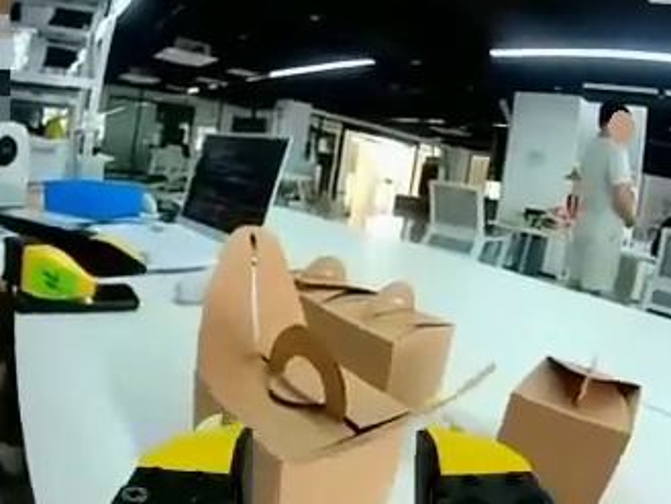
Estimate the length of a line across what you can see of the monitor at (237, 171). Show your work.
Physical span ≈ 22.7 cm
Edge pixels: (218, 234), (249, 135)
Span in pixels = √((249 − 218)² + (234 − 135)²) = 104 px
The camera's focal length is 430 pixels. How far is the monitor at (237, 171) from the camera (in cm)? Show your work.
Distance = focal length × physical span / span in pixels = 430 × 22.7 / 104 = 93.9 cm
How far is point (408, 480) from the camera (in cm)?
27.4
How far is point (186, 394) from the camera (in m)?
0.35
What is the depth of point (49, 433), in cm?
24.0
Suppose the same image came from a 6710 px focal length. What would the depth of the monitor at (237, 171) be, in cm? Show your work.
Distance = focal length × physical span / span in pixels = 6710 × 22.7 / 104 = 1464.6 cm
